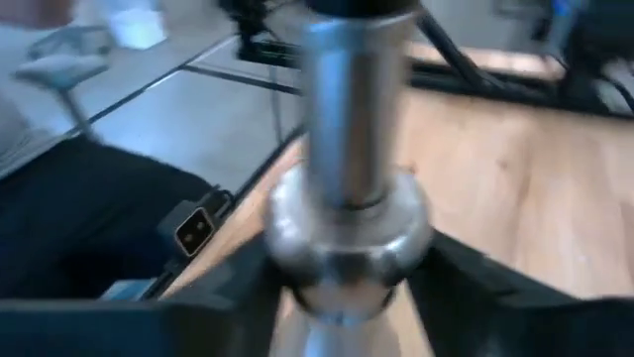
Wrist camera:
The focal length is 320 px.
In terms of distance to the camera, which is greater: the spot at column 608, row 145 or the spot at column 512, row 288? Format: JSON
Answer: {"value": "spot at column 608, row 145"}
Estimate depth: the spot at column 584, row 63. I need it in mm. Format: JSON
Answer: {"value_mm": 429}
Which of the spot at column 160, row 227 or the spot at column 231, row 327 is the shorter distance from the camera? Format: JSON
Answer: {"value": "spot at column 231, row 327"}
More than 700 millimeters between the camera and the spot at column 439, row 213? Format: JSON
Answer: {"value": false}
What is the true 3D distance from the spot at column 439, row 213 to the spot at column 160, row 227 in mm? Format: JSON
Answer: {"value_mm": 313}
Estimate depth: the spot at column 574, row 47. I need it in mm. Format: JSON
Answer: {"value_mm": 418}
